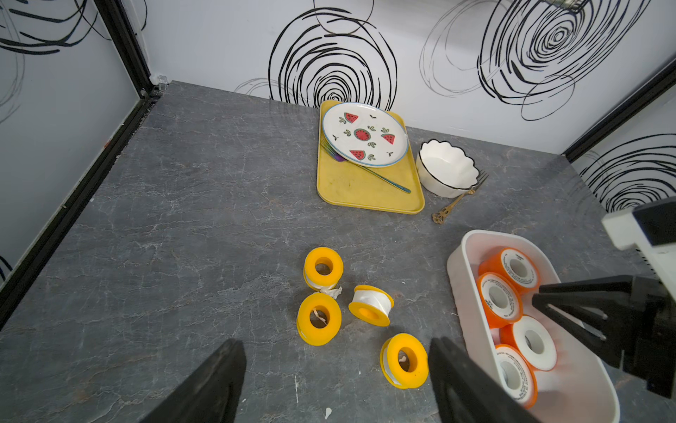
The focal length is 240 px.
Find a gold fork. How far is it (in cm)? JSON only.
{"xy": [440, 216], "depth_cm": 48.0}
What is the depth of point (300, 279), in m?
0.357
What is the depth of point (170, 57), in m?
0.520
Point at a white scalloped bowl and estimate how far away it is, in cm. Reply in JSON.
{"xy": [447, 171], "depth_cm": 55.2}
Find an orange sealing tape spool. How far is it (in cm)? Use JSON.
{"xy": [503, 309], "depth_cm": 34.3}
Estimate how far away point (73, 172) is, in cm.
40.3
